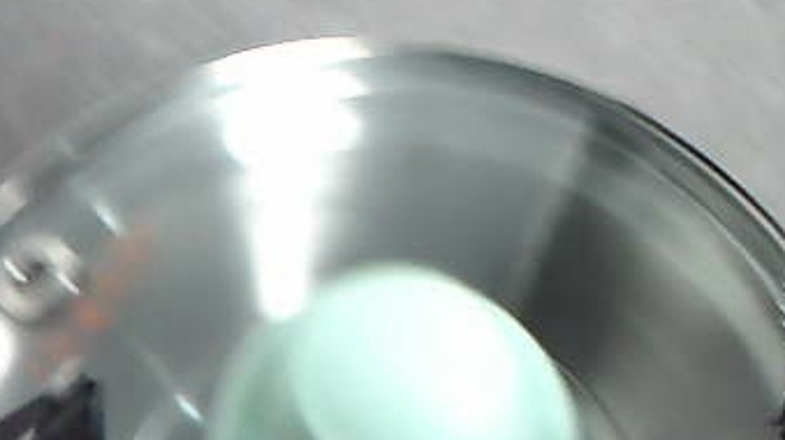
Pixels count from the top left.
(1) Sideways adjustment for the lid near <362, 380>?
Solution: Around 1 cm left.
